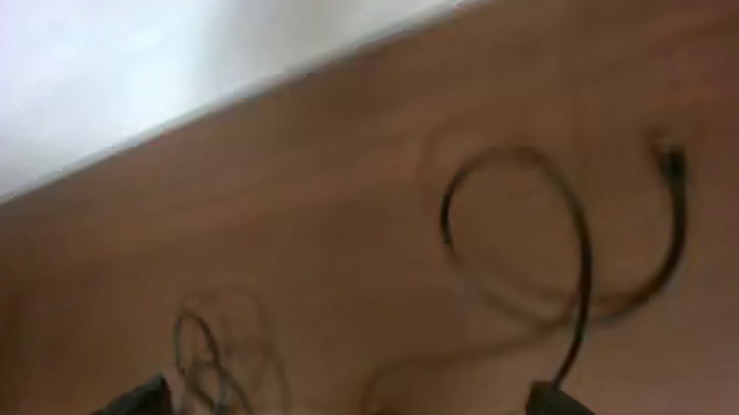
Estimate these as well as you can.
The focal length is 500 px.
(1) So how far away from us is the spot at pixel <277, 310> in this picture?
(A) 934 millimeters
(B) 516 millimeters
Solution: (B)
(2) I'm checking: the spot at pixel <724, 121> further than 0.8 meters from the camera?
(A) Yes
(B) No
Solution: (B)
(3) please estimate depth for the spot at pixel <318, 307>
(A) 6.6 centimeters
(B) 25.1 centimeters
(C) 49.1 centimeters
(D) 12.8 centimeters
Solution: (C)
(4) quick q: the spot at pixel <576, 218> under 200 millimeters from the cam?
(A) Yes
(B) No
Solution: (B)
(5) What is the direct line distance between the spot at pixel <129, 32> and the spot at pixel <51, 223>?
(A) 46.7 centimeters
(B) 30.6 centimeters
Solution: (A)
